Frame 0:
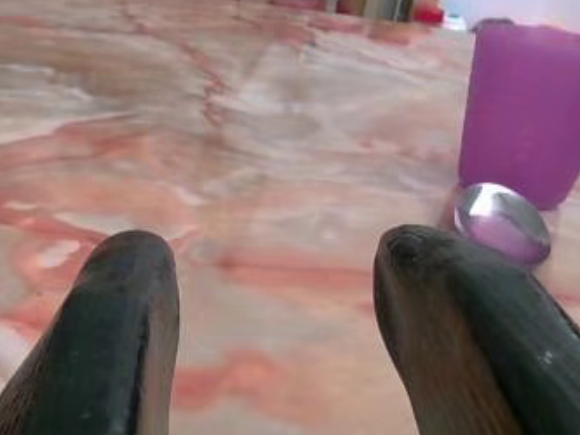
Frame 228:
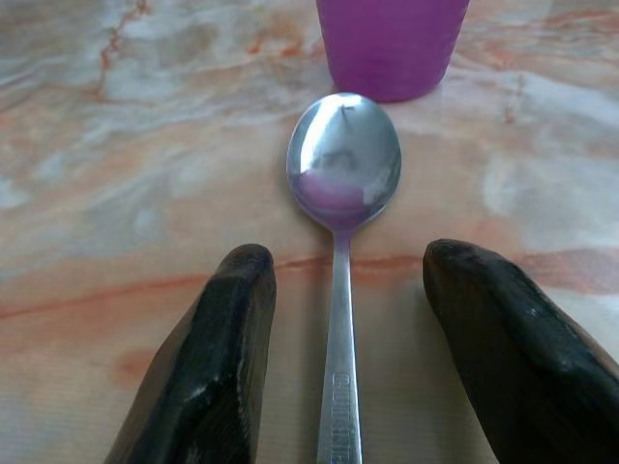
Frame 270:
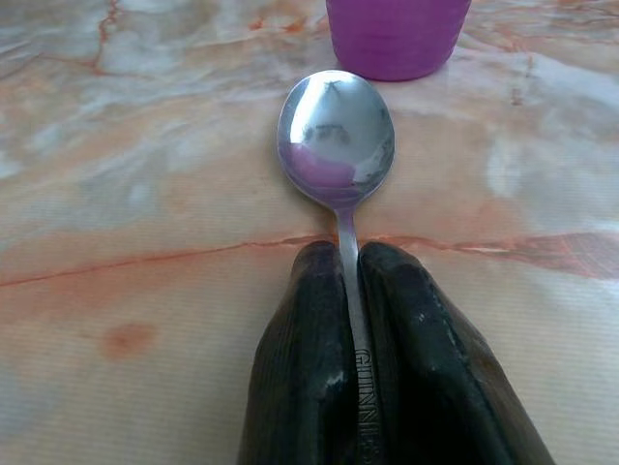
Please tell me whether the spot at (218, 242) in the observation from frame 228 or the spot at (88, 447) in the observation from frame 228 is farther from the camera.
The spot at (218, 242) in the observation from frame 228 lies farther out.

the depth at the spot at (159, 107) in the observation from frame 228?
Roughly 18.6cm from the viewpoint.

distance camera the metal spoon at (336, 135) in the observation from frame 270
That's 13.0cm.

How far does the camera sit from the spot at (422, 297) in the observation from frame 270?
Somewhere near 7.6cm.

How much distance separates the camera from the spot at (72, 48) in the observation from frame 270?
Roughly 21.4cm from the viewpoint.

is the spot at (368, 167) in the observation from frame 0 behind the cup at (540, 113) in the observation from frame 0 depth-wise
yes

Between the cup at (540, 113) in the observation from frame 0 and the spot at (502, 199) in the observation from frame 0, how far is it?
That's roughly 4.6cm.

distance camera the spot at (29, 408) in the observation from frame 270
Maybe 9.0cm.

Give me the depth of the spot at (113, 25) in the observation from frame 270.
About 23.0cm.

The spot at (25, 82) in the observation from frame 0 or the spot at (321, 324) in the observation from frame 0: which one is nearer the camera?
The spot at (321, 324) in the observation from frame 0 is nearer.

